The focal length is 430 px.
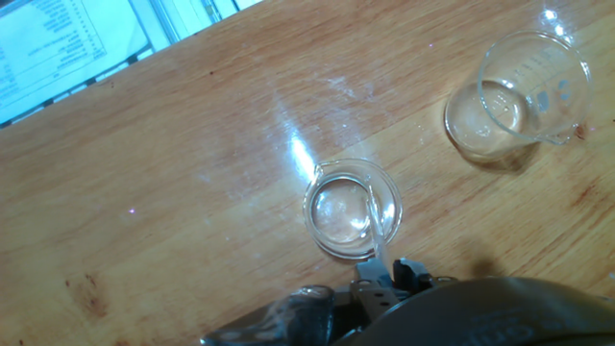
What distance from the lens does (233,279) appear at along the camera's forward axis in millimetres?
396

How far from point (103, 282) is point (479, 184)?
35.5 centimetres

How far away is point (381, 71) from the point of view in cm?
41.3

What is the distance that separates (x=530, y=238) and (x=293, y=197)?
0.22m

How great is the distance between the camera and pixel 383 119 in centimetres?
40.9

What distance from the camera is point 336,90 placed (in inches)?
16.23

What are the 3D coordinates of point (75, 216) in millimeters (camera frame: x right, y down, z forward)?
(-220, 38, 404)

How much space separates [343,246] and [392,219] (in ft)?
0.17

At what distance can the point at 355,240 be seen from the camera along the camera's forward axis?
0.39 metres

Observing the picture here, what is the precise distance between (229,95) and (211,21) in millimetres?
75

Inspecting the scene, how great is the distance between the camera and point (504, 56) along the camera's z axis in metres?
0.36

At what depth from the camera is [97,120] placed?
41.3 cm

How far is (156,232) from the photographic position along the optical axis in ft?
1.32

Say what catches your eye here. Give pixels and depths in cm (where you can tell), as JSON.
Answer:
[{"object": "dropper", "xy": [378, 235], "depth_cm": 39.6}, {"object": "clear glass", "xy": [353, 209]}]

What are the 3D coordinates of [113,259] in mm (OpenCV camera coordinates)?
(-183, 76, 400)
